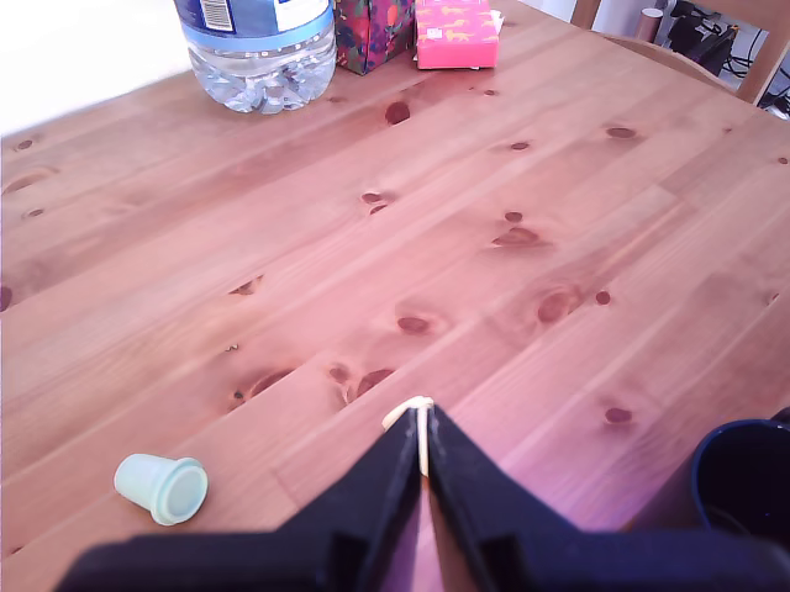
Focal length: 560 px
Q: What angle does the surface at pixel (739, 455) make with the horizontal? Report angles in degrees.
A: about 82 degrees
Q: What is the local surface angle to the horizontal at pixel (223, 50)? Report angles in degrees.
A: about 80 degrees
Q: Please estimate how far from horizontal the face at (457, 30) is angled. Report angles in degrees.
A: about 1 degree
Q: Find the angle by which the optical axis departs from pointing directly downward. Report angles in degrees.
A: about 39 degrees
